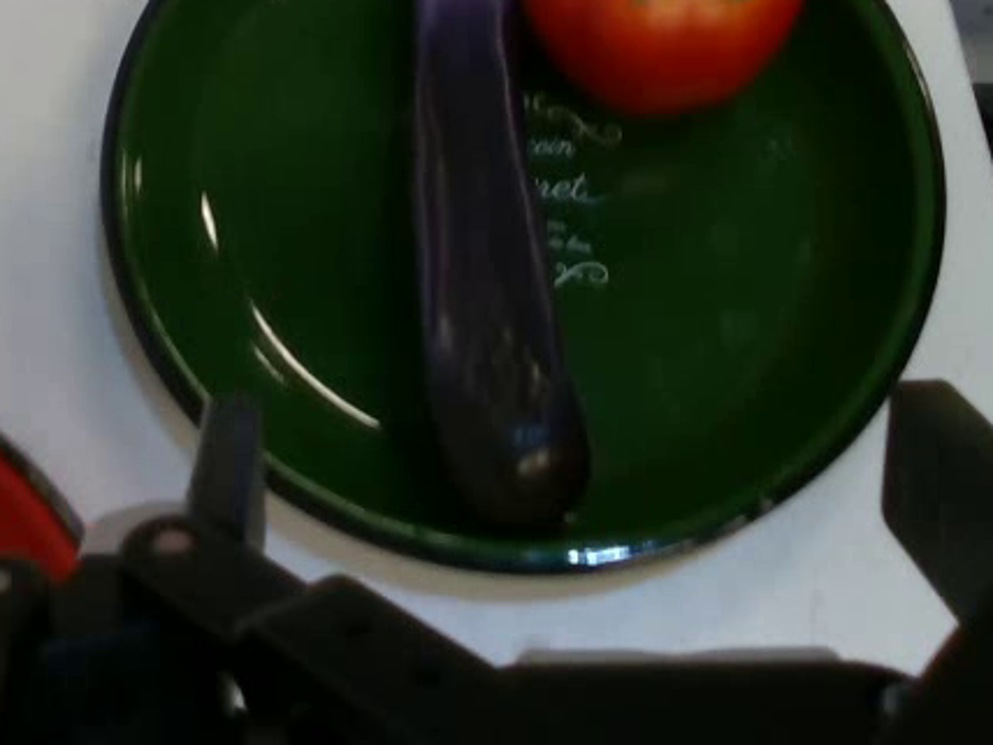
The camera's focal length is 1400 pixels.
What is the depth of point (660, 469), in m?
0.367
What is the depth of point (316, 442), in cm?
36.9
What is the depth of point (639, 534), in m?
0.342
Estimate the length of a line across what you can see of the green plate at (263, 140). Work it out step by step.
Real size ~ 22.3 cm
Opposite edges: (111, 97), (925, 312)
Apparent size = sqrt((925 - 111)**2 + (312 - 97)**2) = 842 px
